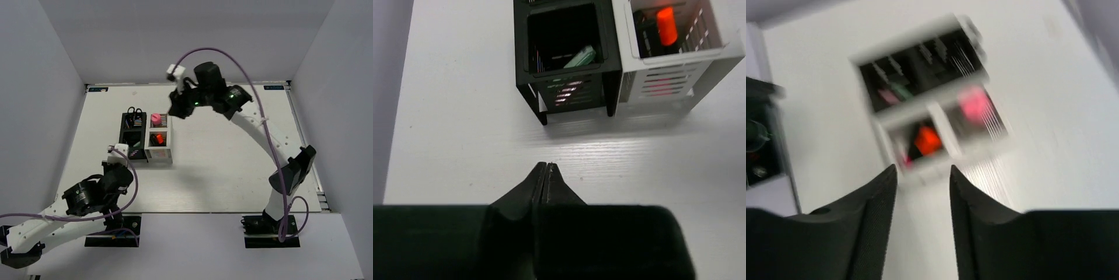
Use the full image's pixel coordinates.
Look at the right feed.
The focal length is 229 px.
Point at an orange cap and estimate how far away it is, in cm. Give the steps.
Position in the image: (927, 138)
Edges: (919, 129), (934, 152)
Apparent span = √((934 - 919)² + (152 - 129)²) = 27 px
Real span ≈ 4.4 cm
Distance = focal length · real span / apparent span = 229 · 4.4 / 27 = 37.3 cm
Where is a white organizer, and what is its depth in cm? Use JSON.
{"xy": [944, 153], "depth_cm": 34.8}
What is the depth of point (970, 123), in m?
0.355
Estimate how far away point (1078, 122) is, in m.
0.482
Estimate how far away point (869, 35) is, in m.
0.545
